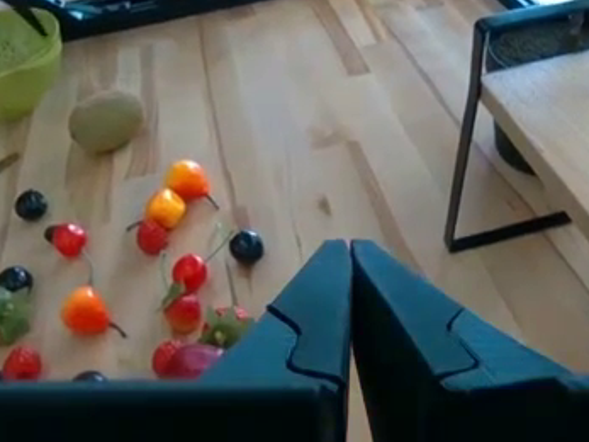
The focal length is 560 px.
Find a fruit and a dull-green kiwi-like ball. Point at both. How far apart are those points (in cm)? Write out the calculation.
Fruit: pixel (31, 204), depth ≈ 45.3 cm
Dull-green kiwi-like ball: pixel (107, 116), depth ≈ 49.6 cm
Offset in the image plane ≈ 9.0 cm
Depth offset = 49.6 - 45.3 = 4.3 cm
Total distance = sqrt(offset in the image plane^2 + depth offset^2) = sqrt(9.0^2 + 4.3^2) = 10.0 cm
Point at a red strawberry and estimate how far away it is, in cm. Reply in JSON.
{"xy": [163, 354], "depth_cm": 34.2}
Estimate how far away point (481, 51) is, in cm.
28.5
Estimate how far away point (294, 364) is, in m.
0.06
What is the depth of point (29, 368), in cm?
34.7
